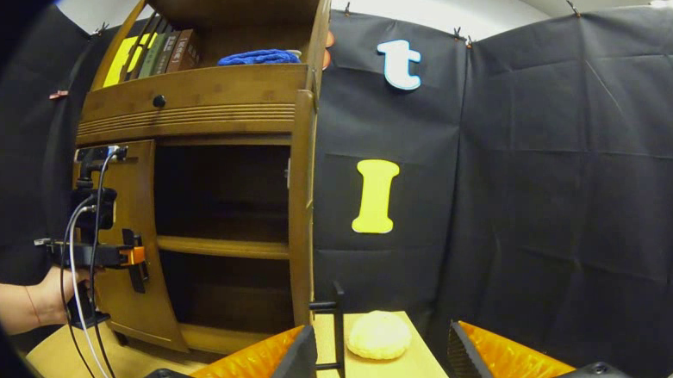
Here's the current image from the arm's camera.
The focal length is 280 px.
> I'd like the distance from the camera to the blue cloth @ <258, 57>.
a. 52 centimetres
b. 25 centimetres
a
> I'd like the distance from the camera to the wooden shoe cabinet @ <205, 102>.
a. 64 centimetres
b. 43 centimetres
b
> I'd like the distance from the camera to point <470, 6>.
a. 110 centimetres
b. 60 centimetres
a
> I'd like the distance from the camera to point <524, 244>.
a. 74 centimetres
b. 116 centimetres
a
